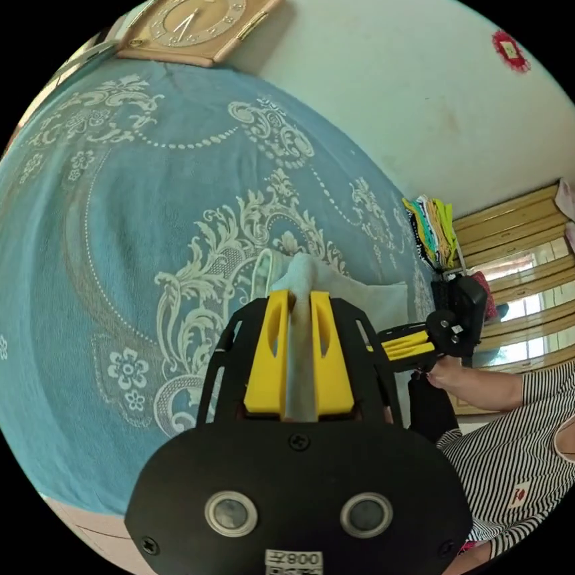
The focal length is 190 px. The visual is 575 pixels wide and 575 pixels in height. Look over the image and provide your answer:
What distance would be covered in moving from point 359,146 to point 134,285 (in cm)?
139.1

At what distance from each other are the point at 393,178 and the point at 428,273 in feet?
2.795

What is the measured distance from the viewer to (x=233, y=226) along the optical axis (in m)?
0.339

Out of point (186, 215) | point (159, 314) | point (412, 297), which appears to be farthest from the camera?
point (412, 297)

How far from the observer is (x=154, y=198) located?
0.848 ft

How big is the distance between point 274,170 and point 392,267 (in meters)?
0.642

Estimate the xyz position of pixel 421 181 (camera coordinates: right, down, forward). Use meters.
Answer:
(1.153, -0.957, 1.246)

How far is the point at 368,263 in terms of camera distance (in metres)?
0.625

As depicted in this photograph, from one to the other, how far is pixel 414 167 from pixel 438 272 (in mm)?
1116

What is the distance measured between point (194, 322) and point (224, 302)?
0.059m

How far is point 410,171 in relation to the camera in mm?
1160

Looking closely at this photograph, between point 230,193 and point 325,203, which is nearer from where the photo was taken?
point 230,193

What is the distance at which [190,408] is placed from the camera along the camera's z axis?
21.6 centimetres

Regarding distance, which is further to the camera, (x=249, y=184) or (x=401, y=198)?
(x=401, y=198)

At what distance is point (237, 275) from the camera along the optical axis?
322 millimetres

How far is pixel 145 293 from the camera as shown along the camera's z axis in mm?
225

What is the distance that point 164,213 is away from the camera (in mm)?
266

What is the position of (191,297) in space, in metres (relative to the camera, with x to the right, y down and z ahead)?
(-0.146, 0.013, 0.267)

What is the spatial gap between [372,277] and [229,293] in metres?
0.502

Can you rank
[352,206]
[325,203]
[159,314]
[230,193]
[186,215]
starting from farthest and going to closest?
[352,206], [325,203], [230,193], [186,215], [159,314]

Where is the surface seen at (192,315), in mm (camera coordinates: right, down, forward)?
(-143, 40, 261)

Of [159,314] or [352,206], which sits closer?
[159,314]

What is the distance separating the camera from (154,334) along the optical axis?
220 millimetres
